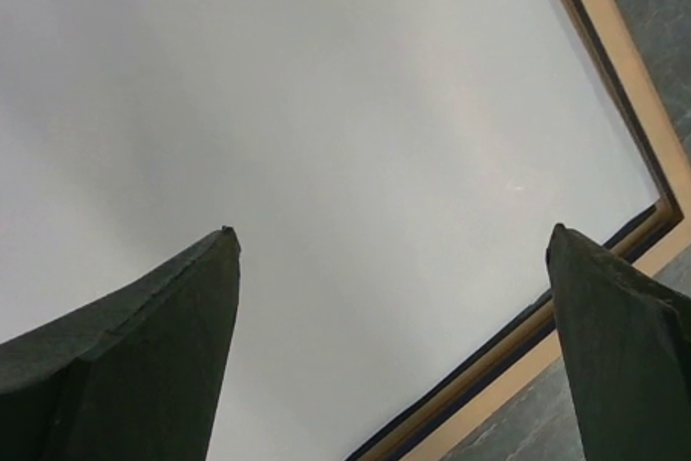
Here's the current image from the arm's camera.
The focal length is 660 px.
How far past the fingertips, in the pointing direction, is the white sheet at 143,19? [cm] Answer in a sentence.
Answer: Only counting the approach direction, the white sheet is forward of the fingertip plane by 12.5 centimeters.
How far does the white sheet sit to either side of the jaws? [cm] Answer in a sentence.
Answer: The lateral move that lines the hand up with the white sheet is 9.8 centimeters to the left.
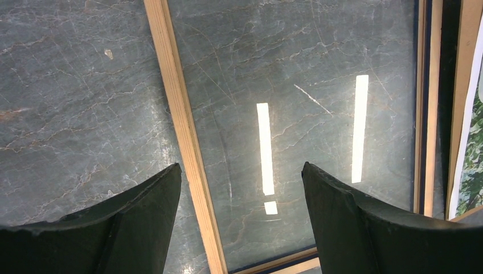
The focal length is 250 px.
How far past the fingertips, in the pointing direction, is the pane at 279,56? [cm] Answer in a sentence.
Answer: Only counting the approach direction, the pane at 279,56 is forward of the fingertip plane by 16.9 centimeters.
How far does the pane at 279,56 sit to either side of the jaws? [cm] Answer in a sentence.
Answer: The lateral move that lines the hand up with the pane at 279,56 is 4.1 centimeters to the right.
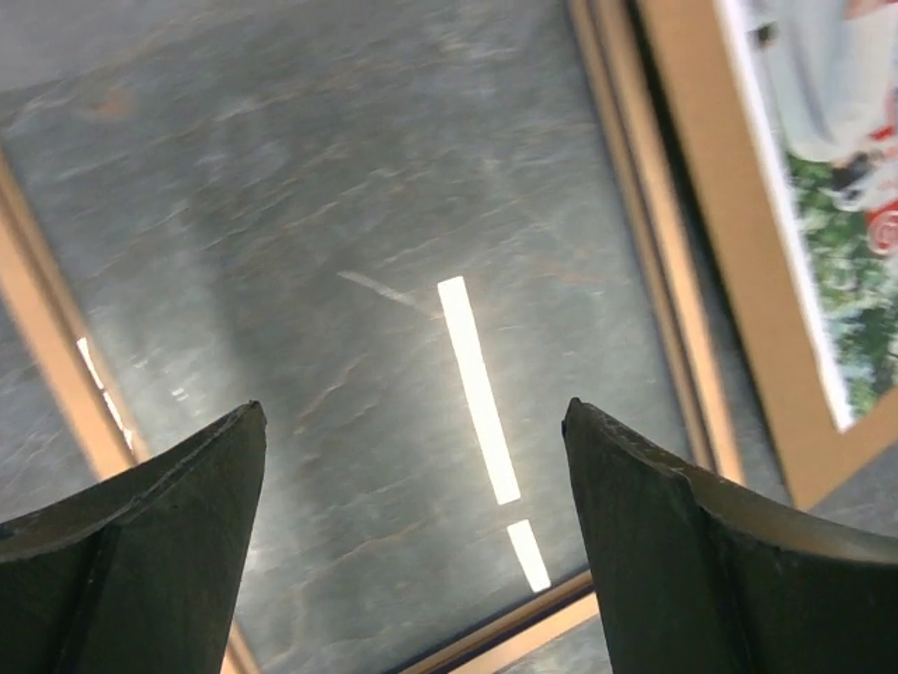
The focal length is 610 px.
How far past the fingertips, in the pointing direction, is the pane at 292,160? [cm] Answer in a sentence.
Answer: Only counting the approach direction, the pane at 292,160 is forward of the fingertip plane by 18.4 centimeters.
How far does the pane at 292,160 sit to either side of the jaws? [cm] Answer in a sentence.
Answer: The lateral move that lines the hand up with the pane at 292,160 is 6.3 centimeters to the left.
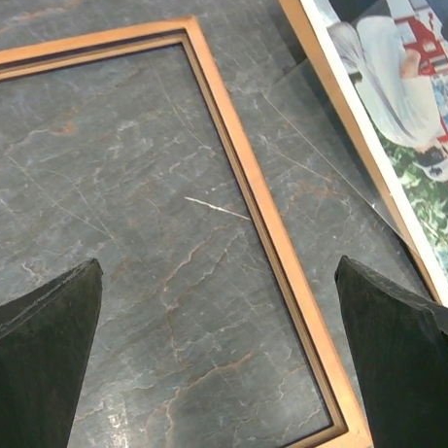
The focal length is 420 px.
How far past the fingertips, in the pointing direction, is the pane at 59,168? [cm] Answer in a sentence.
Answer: Only counting the approach direction, the pane at 59,168 is forward of the fingertip plane by 20.1 centimeters.
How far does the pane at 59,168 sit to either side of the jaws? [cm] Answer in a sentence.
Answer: The lateral move that lines the hand up with the pane at 59,168 is 15.0 centimeters to the left.
